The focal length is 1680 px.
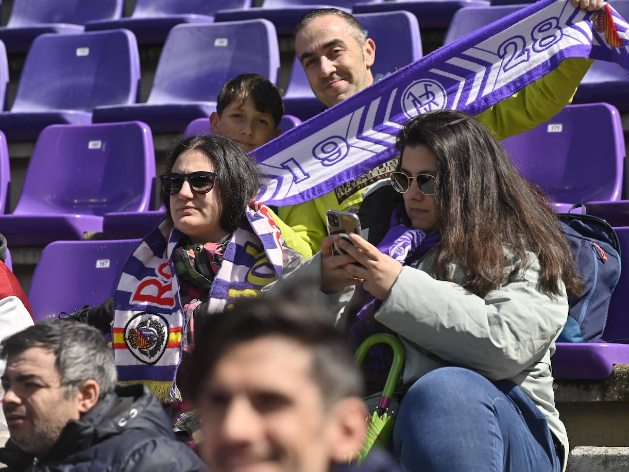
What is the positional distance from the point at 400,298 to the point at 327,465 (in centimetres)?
197

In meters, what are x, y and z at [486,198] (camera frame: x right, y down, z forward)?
(0.40, -0.09, 3.88)

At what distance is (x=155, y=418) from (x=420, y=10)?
614 centimetres

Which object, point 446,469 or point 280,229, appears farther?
point 280,229

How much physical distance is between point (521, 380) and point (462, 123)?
27.4 inches

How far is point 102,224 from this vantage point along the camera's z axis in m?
7.16

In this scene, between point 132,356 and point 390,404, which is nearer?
point 390,404

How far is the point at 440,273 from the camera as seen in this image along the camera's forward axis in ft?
12.3

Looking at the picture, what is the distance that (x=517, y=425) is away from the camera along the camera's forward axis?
3.36 meters

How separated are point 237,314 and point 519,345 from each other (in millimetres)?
2038

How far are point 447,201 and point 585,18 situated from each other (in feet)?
4.48

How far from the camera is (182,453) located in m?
2.91

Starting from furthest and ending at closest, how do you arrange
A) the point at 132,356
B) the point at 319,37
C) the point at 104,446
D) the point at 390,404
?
the point at 319,37 → the point at 132,356 → the point at 390,404 → the point at 104,446

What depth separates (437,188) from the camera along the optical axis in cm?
391

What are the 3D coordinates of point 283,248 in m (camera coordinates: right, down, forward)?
(-0.08, 0.03, 4.50)

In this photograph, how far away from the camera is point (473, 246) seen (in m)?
3.71

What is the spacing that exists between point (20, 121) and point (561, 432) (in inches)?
215

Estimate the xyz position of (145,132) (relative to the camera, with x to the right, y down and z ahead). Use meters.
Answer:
(-0.78, -0.47, 7.69)

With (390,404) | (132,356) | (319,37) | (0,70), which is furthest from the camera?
(0,70)

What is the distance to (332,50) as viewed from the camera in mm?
5625

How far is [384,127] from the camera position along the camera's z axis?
5237 millimetres

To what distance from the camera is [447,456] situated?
3.12 m

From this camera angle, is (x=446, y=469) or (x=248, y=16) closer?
(x=446, y=469)
